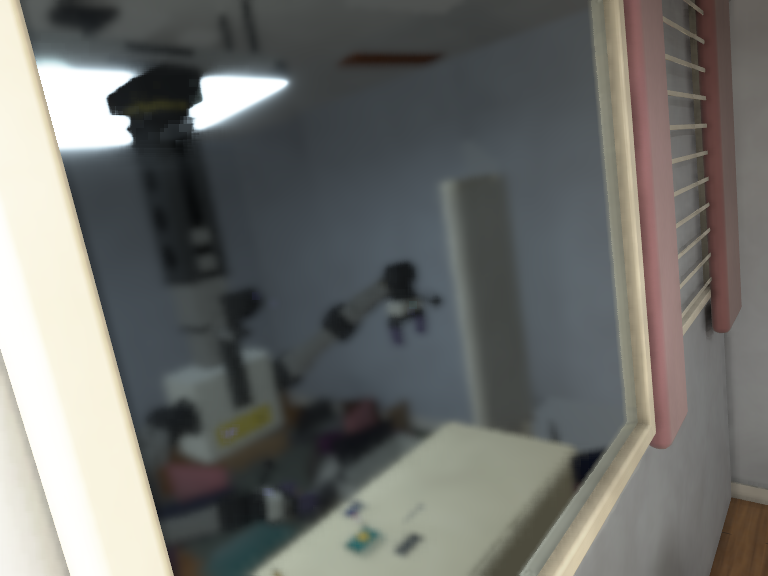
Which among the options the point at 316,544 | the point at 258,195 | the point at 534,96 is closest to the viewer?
the point at 258,195

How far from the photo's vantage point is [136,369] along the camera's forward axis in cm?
39.7

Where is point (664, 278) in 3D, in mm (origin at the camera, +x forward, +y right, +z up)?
(1392, 755, 26)

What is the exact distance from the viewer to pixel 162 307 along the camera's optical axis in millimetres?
413

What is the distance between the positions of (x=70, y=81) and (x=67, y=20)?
0.042m

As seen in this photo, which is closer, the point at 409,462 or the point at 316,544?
the point at 316,544

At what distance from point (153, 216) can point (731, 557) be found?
9.961ft

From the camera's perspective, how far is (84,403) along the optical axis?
1.117 ft

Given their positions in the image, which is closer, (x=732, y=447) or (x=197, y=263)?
(x=197, y=263)

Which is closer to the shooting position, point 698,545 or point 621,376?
point 621,376

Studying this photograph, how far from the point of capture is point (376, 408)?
0.602 m

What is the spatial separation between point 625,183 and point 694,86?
4.186ft

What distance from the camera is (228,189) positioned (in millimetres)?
458

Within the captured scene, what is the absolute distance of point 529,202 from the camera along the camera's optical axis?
35.56 inches

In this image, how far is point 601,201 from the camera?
1.177 meters

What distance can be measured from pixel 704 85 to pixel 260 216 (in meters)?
2.240

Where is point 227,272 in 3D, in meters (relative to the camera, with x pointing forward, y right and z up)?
(0.457, -0.138, 0.014)

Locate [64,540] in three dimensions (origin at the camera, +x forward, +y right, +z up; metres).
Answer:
(0.380, -0.235, -0.186)

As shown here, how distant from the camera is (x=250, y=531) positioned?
47.3 cm

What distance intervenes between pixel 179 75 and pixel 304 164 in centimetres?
14.1

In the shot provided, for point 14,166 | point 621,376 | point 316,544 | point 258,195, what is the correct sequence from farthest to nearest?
point 621,376, point 316,544, point 258,195, point 14,166

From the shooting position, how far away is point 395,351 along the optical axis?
62.9cm

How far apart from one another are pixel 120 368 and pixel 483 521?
23.64 inches
